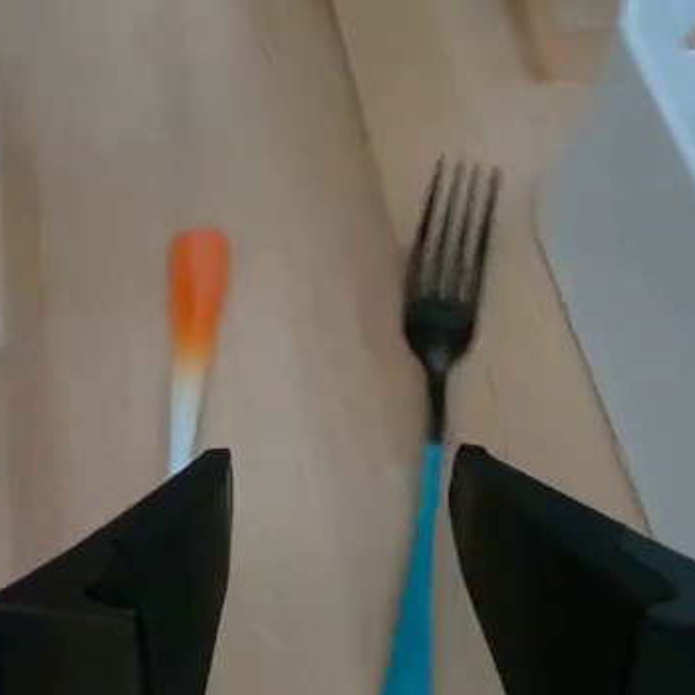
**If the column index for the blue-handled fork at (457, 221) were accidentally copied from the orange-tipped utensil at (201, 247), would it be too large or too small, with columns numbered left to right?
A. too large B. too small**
B

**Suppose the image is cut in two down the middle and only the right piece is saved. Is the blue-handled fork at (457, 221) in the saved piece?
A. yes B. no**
A

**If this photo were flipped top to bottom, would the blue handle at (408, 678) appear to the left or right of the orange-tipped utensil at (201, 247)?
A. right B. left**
A

